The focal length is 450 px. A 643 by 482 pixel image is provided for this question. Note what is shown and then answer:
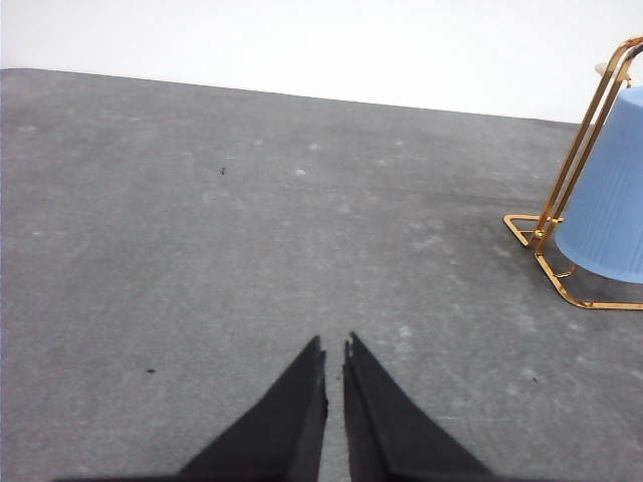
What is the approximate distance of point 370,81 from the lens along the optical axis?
69.0cm

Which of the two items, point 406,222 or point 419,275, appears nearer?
point 419,275

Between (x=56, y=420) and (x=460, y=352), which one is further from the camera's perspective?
(x=460, y=352)

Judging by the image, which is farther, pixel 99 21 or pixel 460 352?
pixel 99 21

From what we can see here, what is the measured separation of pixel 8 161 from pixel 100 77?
0.948 ft

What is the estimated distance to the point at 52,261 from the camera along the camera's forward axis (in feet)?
1.018

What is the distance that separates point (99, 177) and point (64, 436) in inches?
10.45

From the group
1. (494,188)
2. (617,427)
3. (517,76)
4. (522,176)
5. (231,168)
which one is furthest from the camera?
(517,76)

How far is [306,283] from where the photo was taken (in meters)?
0.324

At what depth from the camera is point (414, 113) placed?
695 millimetres

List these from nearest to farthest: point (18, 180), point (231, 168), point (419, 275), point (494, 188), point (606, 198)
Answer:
point (606, 198)
point (419, 275)
point (18, 180)
point (231, 168)
point (494, 188)

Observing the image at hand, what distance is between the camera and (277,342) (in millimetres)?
274

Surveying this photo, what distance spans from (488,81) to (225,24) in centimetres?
39.5

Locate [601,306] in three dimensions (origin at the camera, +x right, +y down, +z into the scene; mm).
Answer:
(199, 50, 342)

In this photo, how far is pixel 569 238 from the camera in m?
0.328

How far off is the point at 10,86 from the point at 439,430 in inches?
27.65

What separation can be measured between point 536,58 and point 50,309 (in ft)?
2.278

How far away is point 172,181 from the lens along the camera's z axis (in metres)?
0.424

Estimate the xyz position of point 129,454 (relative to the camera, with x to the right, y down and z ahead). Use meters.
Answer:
(-0.092, 0.096, 0.206)

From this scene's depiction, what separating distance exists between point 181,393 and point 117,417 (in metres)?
0.031

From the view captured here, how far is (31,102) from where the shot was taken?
0.545 m

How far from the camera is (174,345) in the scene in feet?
0.860

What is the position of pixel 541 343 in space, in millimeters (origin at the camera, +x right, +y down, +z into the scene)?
(136, 68, 303)
